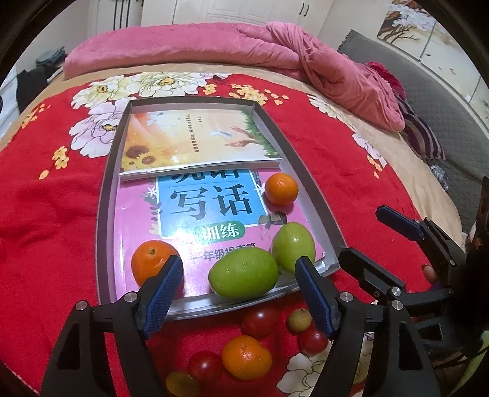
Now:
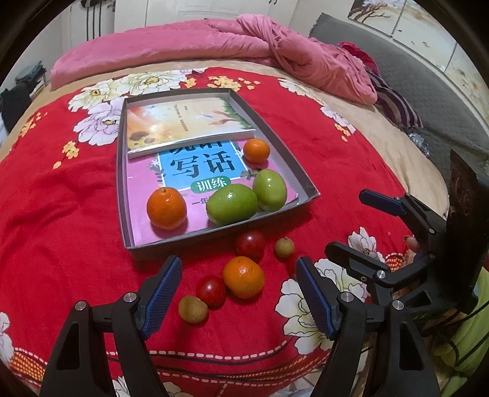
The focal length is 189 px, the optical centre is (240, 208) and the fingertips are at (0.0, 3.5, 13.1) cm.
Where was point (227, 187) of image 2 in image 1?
[239, 247]
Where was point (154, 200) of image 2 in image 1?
[139, 261]
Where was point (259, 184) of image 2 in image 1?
[282, 245]
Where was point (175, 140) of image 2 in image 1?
[180, 164]
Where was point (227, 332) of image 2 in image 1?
out of view
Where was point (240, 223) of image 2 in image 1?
[251, 304]
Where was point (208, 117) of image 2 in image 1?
[226, 135]
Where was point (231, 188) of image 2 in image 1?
[245, 256]
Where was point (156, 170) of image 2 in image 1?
[152, 203]
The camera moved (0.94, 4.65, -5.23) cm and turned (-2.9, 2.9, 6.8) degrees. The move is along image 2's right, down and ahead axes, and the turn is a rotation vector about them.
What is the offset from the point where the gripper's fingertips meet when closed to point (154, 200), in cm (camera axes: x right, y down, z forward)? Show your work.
Match in image 1: (139, 261)
Lens distortion: too large to triangulate
Depth by eye: about 16.3 cm
Right of the camera: about -8.0 cm
Down from the camera: about -0.8 cm
From the fingertips = (right, down, depth) - fingertips = (-8.0, -0.8, 16.3) - (0.0, 3.5, 13.1) = (-8.0, -4.3, 3.2) cm
If I closed now, would that point be between the fingertips? no
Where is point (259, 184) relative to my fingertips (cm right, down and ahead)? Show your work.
Match in image 1: (282, 245)
Lens distortion: small
Without the rotation = (282, 245) rotated by (2.9, -2.9, -6.8) degrees = (275, 230)
Parallax in y = 230 - 184 = 46 px
Pixels from centre = 230 - 208 = 22 px
Depth = (focal length * move down - pixels from centre * move ahead) / parallax = (189 * 4.65 - 22 * (-5.23)) / 46 = (878.85 - (-115.06)) / 46 = 993.91 / 46 = 21.6 cm
Right of the camera = (x - centre x) * depth / focal length = (259 - 240) * 21.6 / 189 = 2.2 cm
Down from the camera = (y - centre y) * depth / focal length = (184 - 208) * 21.6 / 189 = -2.7 cm
From the fingertips = (right, down, depth) - fingertips = (2.2, -2.7, 21.6) - (0.0, 3.5, 13.1) = (2.2, -6.2, 8.5) cm
If I closed now, would that point be between the fingertips? no
